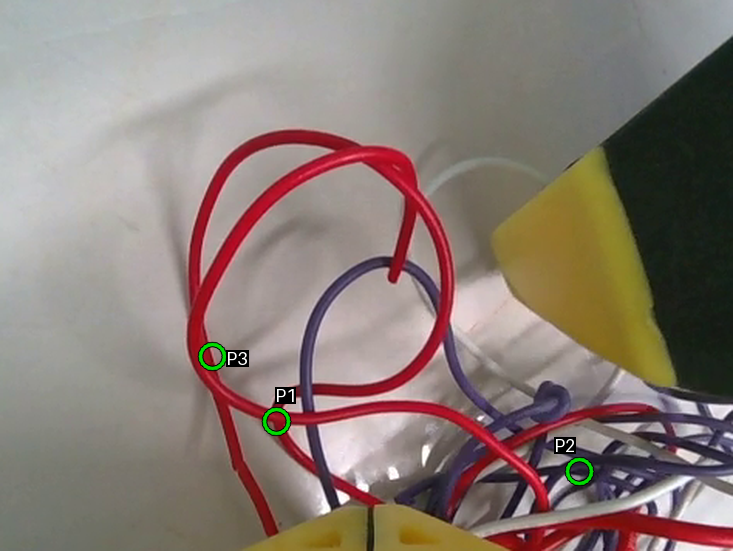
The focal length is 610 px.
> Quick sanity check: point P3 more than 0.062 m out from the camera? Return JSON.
{"value": true}
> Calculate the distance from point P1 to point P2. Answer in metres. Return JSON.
{"value_m": 0.066}
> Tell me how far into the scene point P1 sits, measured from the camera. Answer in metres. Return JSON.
{"value_m": 0.096}
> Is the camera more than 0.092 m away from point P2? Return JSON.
{"value": true}
